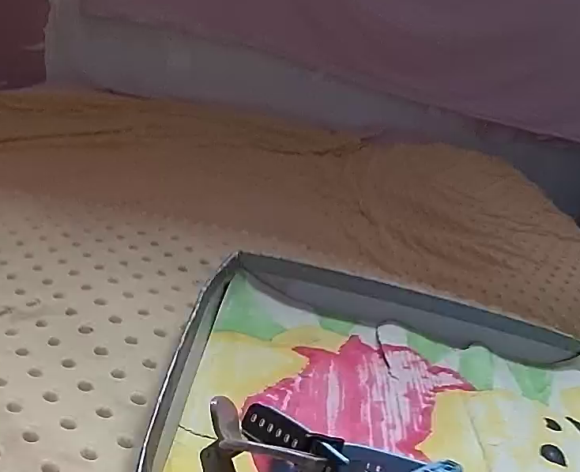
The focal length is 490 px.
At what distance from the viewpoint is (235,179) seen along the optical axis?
0.77 metres

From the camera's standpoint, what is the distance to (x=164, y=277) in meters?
0.35

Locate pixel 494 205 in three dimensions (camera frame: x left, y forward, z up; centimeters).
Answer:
(-33.2, 75.6, 6.3)

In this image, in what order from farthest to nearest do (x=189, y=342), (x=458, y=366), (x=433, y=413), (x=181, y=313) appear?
1. (x=458, y=366)
2. (x=181, y=313)
3. (x=433, y=413)
4. (x=189, y=342)

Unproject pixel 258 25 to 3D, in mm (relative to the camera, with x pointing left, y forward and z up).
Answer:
(69, 976, 456)

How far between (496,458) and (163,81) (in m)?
1.00

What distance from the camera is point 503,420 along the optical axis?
290mm

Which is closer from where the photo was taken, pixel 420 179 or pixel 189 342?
pixel 189 342

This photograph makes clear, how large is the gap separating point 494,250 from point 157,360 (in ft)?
1.70

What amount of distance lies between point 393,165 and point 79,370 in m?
0.76

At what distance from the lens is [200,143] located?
0.91 metres

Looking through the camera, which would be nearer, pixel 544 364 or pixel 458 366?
pixel 458 366

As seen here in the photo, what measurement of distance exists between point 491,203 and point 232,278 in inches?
21.91

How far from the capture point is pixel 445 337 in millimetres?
379

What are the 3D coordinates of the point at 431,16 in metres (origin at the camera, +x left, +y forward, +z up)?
(-0.292, 0.963, 0.498)

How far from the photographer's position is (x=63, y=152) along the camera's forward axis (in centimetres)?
73.2

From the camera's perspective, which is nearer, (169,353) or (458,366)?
(169,353)

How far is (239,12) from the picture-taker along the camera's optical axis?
3.159 ft

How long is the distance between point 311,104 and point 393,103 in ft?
0.58

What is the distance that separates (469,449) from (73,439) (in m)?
0.22

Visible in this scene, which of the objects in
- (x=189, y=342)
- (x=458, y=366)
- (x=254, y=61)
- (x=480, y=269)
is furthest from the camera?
(x=254, y=61)

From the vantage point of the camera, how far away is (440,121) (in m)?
1.06

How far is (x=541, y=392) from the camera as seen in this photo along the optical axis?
340 mm
